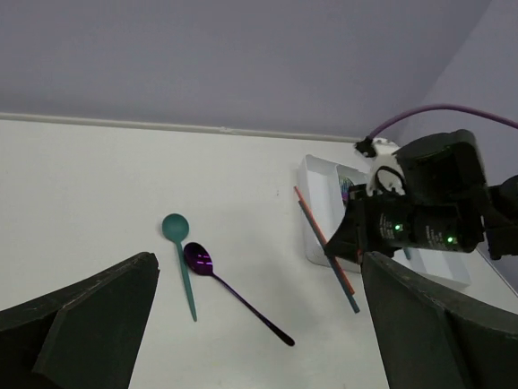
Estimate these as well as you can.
Question: How far does the purple spoon sit to either side of the jaws?
(A) left: 10.2 cm
(B) right: 10.2 cm
Answer: (A)

Question: Tell me how far into the scene the purple spoon sits, measured from the camera.
(A) 33.8 cm
(B) 75.8 cm
(C) 113.5 cm
(D) 50.6 cm
Answer: (D)

